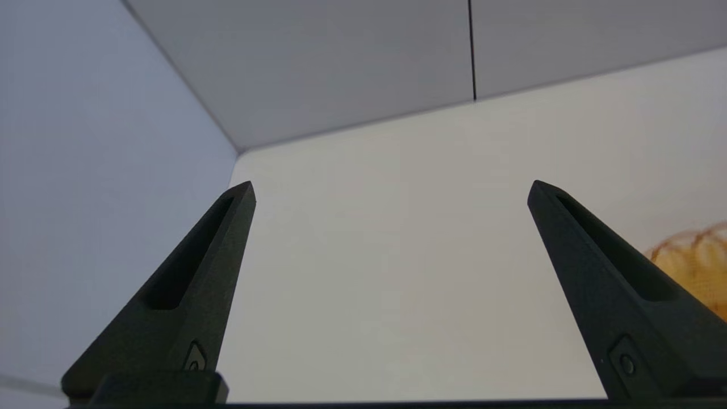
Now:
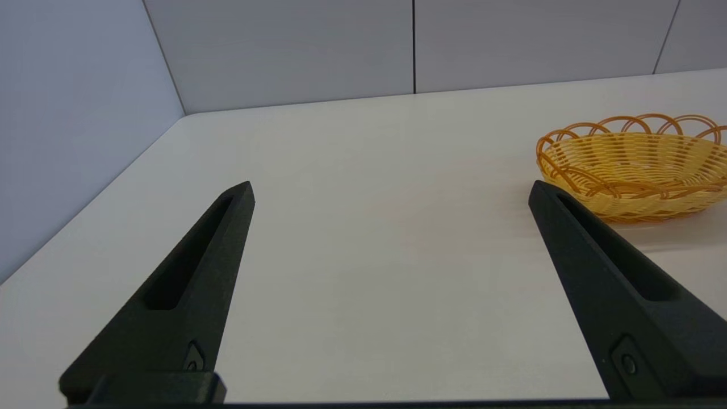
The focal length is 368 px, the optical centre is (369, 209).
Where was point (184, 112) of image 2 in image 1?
[236, 150]
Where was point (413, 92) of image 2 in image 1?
[474, 98]
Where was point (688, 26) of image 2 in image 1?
out of view
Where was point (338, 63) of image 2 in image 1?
[386, 82]
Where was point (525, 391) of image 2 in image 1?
out of view
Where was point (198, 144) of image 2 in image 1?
[264, 203]
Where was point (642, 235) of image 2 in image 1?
out of view
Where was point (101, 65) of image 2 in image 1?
[161, 165]
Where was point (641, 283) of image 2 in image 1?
on the gripper
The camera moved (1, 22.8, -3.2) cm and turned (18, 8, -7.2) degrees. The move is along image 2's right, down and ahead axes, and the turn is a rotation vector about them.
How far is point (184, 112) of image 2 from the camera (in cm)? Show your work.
Match in image 1: (236, 150)
Lens distortion: small
With the camera's turn undone = (236, 150) rotated by (-18, -8, 7.2) degrees = (177, 246)
Disparity in y = 246 - 112 = 134 px
Pixels from centre = 246 - 209 = 37 px
Depth = (focal length * move down - pixels from centre * move ahead) / disparity = (368 * 22.8 - 37 * (-3.2)) / 134 = (8390.4 - (-118.4)) / 134 = 8508.8 / 134 = 63.5 cm
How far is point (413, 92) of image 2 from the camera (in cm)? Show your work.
Match in image 1: (474, 98)
Lens distortion: small
With the camera's turn undone = (474, 98) rotated by (-18, -8, 7.2) degrees = (422, 228)
Disparity in y = 228 - 92 = 136 px
Pixels from centre = 228 - 209 = 19 px
Depth = (focal length * move down - pixels from centre * move ahead) / disparity = (368 * 22.8 - 19 * (-3.2)) / 136 = (8390.4 - (-60.8)) / 136 = 8451.2 / 136 = 62.1 cm
